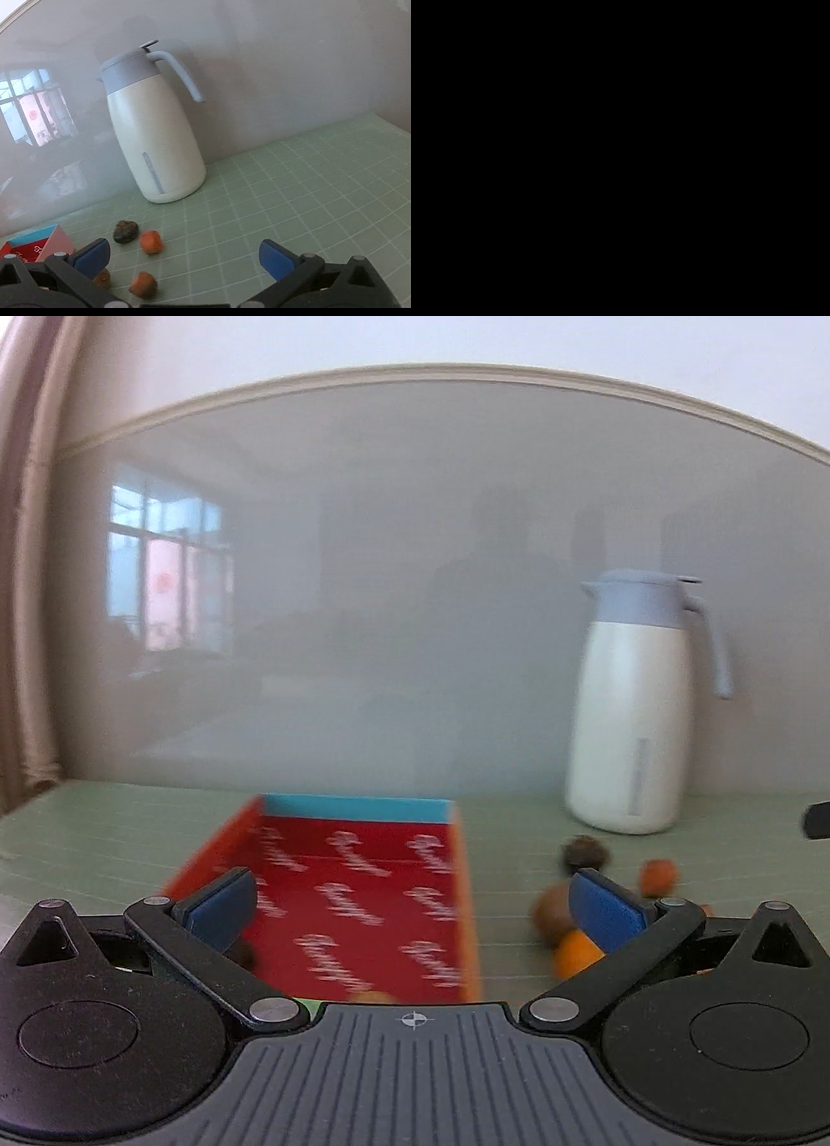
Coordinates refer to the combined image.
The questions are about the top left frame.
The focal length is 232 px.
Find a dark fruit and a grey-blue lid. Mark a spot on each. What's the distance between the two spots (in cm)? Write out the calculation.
Dark fruit: at (125, 232), depth ≈ 33.9 cm
Grey-blue lid: at (130, 72), depth ≈ 32.2 cm
Offset across the image ≈ 24.7 cm
Depth offset = 33.9 - 32.2 = 1.7 cm
Distance = √(offset across the image² + depth offset²) = √(24.7² + 1.7²) = 24.8 cm
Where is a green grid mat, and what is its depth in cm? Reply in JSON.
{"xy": [315, 193], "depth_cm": 28.9}
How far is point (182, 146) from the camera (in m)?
0.38
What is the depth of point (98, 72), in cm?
42.3
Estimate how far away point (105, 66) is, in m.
0.32
